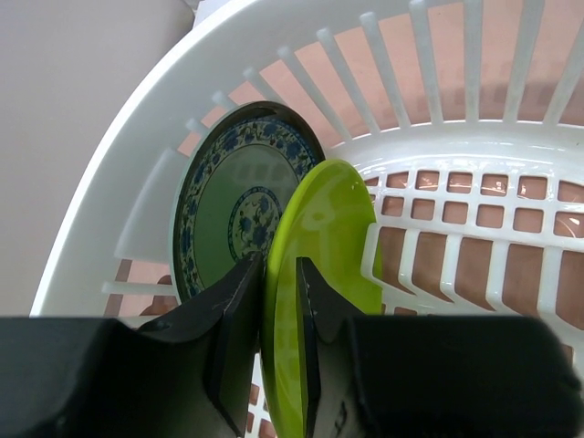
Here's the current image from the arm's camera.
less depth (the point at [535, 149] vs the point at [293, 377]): the point at [293, 377]
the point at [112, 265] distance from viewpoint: 209 mm
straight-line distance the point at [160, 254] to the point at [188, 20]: 348 mm
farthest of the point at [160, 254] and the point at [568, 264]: the point at [160, 254]
